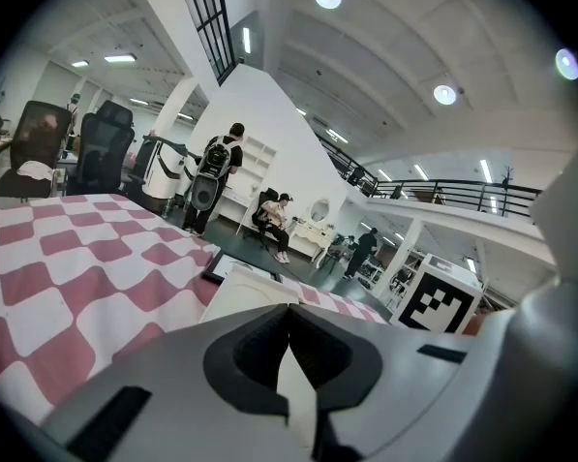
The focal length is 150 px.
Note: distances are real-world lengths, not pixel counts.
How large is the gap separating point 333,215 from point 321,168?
119.4cm

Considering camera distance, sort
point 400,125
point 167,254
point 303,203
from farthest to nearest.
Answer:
point 400,125 > point 303,203 > point 167,254

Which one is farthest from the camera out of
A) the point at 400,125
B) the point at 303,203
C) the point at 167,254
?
the point at 400,125

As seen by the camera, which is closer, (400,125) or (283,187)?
(283,187)

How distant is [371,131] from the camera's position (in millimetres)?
5258

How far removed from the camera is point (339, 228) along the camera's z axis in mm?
5575

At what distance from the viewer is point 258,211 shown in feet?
9.16

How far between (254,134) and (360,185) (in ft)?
13.71

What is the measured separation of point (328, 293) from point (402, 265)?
12.159 ft

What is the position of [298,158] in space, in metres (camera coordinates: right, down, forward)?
(0.218, -1.613, 3.056)

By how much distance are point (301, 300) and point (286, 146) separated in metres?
3.25

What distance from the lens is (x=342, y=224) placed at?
5.55m

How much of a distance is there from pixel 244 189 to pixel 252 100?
2.07 meters

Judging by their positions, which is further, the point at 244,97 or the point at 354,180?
the point at 354,180

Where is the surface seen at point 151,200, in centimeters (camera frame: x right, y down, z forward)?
(-194.8, -44.4, 159.7)

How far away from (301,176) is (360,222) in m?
3.71

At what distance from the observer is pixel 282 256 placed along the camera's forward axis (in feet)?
8.72

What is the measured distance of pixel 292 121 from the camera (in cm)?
282.8

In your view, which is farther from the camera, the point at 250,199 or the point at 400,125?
the point at 400,125

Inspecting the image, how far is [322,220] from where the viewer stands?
3496mm

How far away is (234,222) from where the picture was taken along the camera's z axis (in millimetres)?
3193

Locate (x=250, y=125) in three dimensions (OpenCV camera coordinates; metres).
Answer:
(-0.820, -2.267, 2.689)

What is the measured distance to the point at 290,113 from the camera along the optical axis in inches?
109.29
